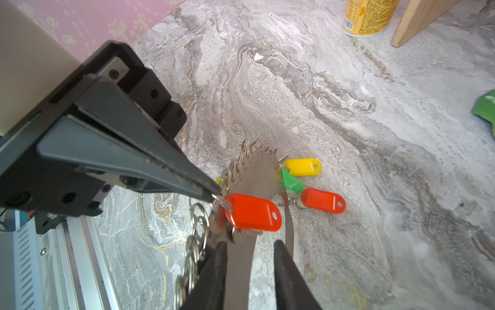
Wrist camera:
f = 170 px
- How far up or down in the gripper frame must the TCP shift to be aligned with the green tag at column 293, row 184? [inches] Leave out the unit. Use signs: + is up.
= -1.4
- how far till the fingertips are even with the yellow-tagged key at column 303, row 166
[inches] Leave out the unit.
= 4.8
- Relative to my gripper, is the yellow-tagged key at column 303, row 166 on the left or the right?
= right
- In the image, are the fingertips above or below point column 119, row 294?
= Above.
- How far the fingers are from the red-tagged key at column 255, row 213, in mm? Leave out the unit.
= 18
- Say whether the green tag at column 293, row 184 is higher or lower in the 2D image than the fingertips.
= Higher.
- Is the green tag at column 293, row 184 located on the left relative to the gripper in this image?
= No.
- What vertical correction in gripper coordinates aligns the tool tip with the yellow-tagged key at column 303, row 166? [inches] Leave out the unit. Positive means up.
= -1.0
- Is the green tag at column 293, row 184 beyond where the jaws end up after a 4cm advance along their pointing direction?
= Yes.
